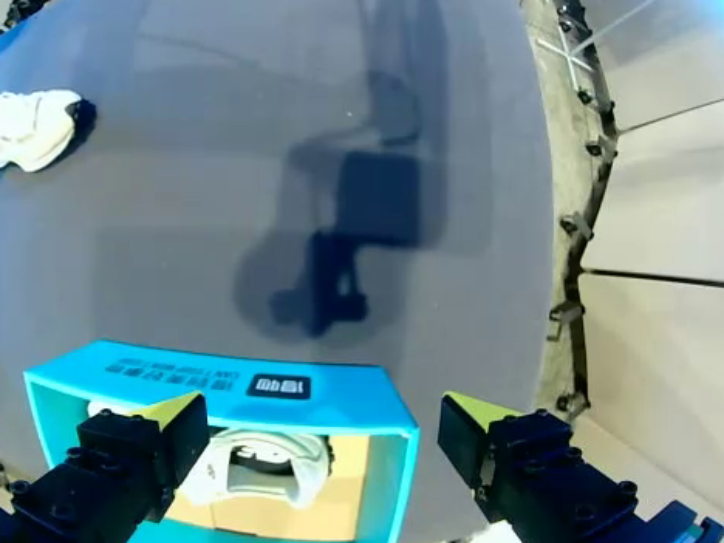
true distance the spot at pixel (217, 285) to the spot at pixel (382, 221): 20 cm
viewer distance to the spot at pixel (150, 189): 32 cm
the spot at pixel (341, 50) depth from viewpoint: 34 cm
